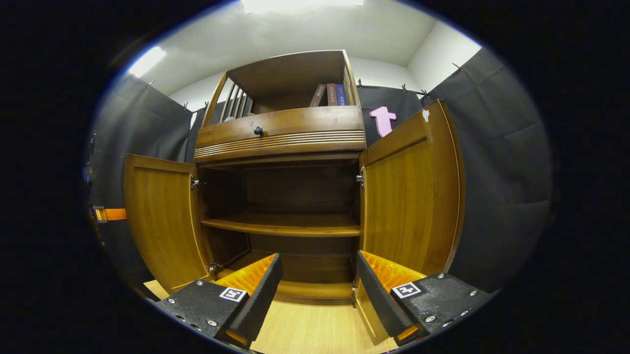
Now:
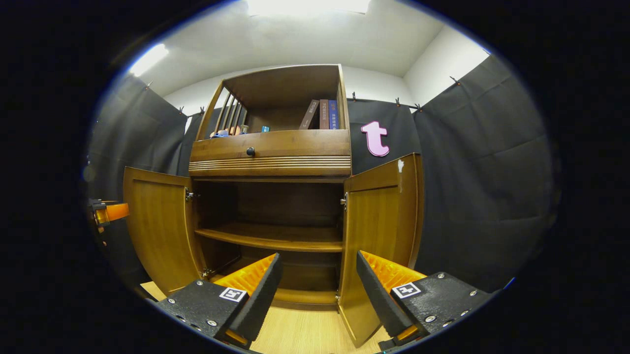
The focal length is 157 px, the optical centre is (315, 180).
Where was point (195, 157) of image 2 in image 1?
[201, 144]
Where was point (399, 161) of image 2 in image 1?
[424, 111]
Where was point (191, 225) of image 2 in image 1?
[197, 215]
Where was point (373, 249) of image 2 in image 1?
[402, 225]
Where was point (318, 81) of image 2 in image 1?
[323, 66]
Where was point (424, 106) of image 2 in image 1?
[431, 92]
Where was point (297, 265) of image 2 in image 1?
[310, 256]
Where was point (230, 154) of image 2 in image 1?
[237, 136]
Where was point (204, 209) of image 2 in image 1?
[211, 199]
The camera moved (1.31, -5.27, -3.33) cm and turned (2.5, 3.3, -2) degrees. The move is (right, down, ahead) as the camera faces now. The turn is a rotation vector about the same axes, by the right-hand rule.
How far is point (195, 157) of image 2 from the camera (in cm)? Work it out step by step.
Same point in image 1: (201, 144)
Lens distortion: too large to triangulate
Depth by eye ≈ 47.5 cm
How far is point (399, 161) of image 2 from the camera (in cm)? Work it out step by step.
Same point in image 1: (424, 111)
Lens distortion: too large to triangulate
Depth by eye ≈ 17.8 cm
